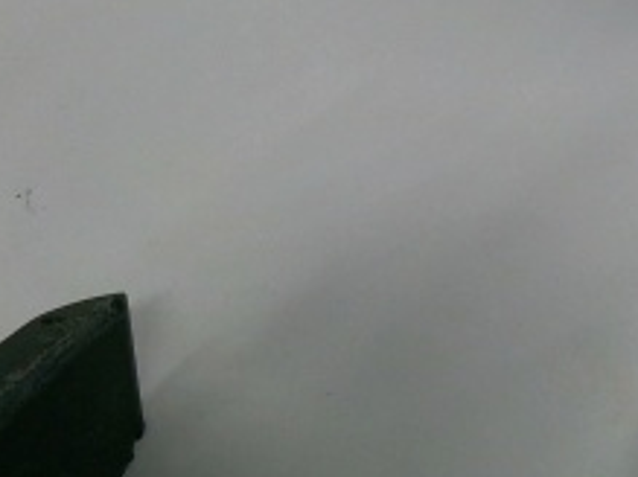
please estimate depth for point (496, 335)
Around 10.2 cm.

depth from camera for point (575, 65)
Around 12.9 cm.

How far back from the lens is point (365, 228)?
Around 11.4 cm.

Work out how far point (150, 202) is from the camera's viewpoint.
Around 12.2 cm.

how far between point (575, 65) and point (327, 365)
Around 8.1 cm.

